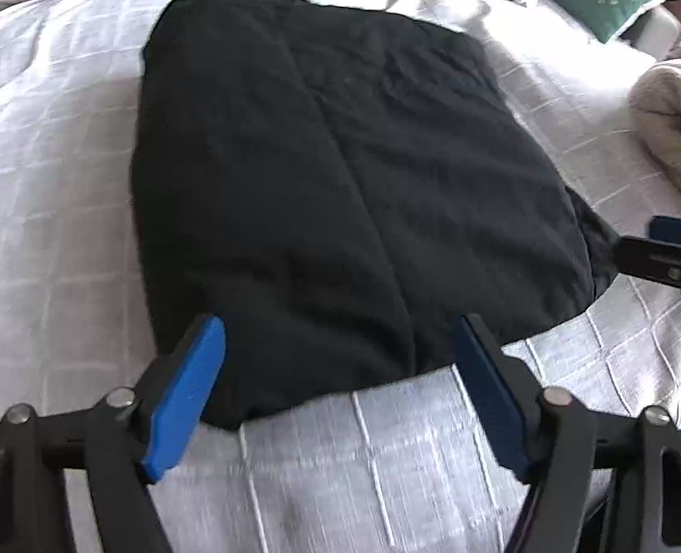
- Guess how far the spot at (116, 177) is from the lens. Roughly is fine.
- 0.26 metres, roughly.
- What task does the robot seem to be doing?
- It seems to be handling a black cloth, perhaps to fold it or spread it flat.
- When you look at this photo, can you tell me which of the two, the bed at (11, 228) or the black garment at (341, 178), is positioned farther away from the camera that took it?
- The bed.
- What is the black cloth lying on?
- A pale cover with a grid pattern
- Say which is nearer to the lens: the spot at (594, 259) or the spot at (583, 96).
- The spot at (594, 259) is closer.
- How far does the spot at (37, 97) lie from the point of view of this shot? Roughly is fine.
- It's 0.30 metres away.
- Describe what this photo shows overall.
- A piece of black cloth is spread out on a pale, quilted-looking cover with a grid of stitched lines. Dark gripper fingers with blue pads reach in from the lower corners, and part of another gripper is at the right edge. A bit of green fabric and a beige bundle show at the upper right.
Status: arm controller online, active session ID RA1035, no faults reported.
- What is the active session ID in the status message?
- The active session ID is RA1035.
